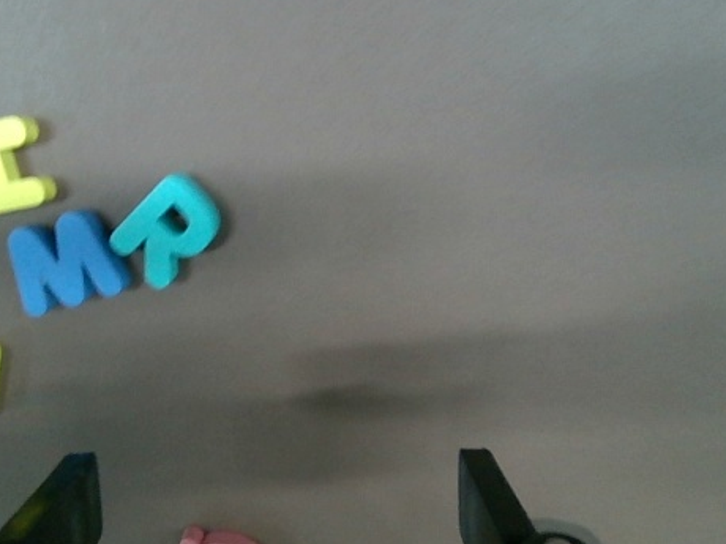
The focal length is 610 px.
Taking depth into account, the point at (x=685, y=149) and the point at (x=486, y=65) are 6.5 cm apart.
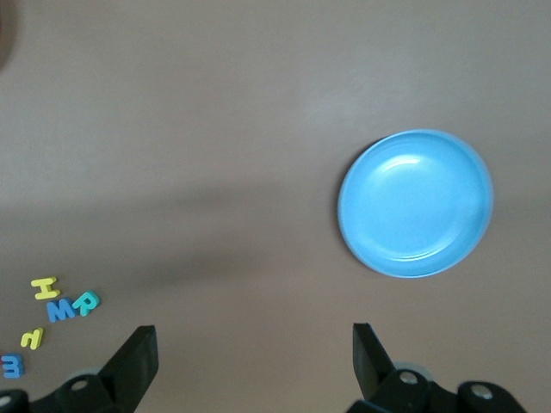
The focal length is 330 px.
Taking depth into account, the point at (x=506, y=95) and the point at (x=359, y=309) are 34.8 cm apart.
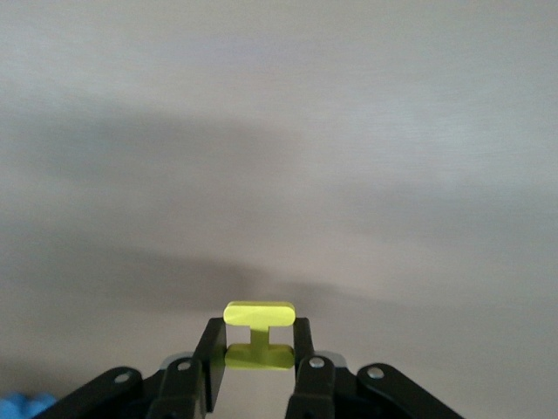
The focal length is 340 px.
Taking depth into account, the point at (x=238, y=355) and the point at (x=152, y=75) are 14.6 cm apart.
